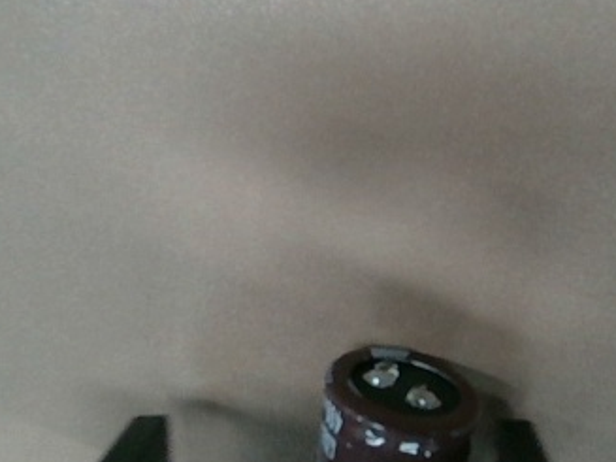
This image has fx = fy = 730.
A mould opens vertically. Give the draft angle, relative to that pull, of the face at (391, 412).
6 deg
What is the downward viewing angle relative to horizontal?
70 deg
